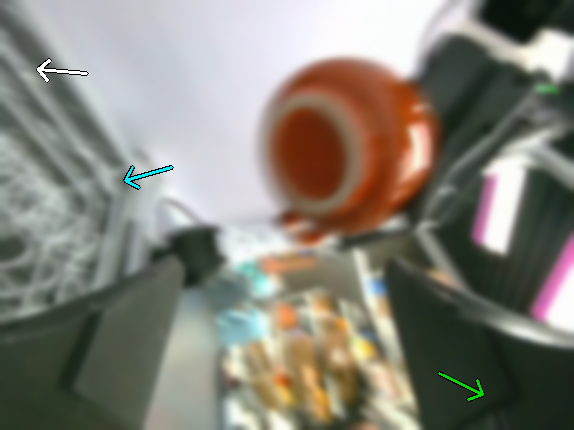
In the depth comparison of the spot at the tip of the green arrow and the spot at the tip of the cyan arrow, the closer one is the spot at the tip of the green arrow.
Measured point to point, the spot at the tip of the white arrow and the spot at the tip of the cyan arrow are 215mm apart.
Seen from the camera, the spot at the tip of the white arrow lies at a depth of 476mm.
